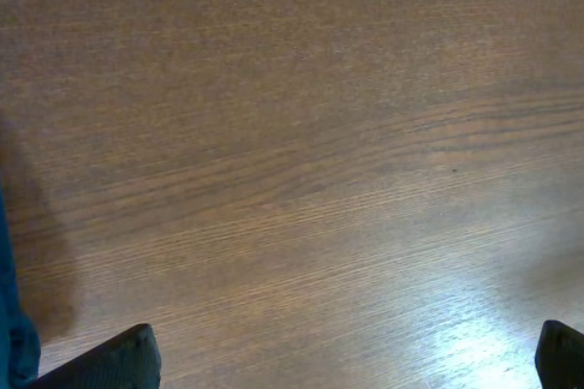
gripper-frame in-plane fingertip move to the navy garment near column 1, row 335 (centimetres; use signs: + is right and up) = -18, -7
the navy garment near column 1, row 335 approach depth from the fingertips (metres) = 0.08
